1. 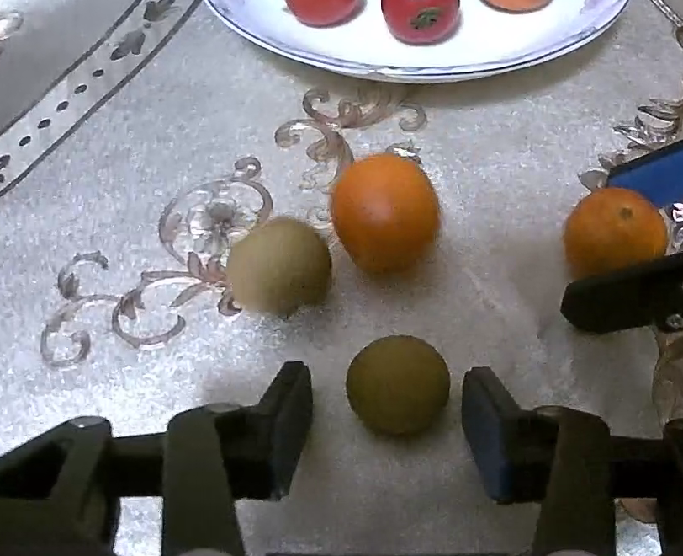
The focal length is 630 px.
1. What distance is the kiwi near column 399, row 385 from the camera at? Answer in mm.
147 mm
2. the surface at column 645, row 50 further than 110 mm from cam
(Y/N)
Y
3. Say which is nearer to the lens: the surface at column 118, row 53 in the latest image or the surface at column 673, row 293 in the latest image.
the surface at column 673, row 293 in the latest image
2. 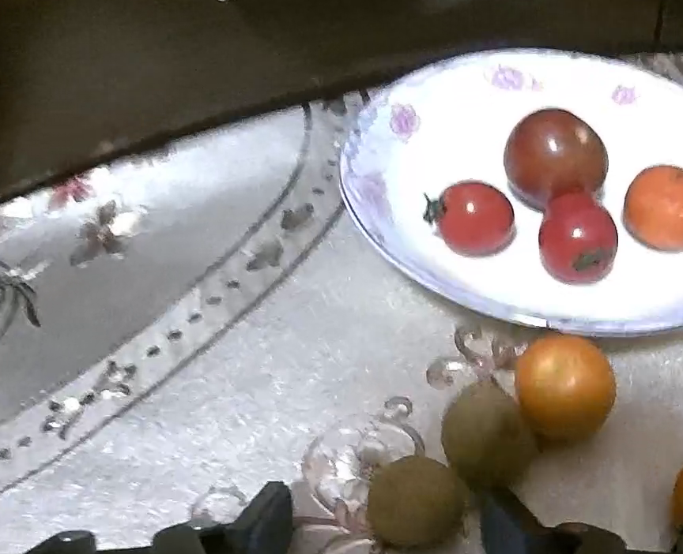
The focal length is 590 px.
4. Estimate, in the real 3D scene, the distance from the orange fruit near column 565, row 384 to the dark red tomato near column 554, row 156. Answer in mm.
96 mm
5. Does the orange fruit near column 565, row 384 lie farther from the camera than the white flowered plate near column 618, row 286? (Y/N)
N
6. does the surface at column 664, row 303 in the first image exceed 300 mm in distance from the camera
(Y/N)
N
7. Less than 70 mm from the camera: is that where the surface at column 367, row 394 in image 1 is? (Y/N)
N
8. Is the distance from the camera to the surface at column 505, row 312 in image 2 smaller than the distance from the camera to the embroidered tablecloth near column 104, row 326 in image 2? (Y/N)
Y
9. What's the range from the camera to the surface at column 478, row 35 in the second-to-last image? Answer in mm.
227 mm
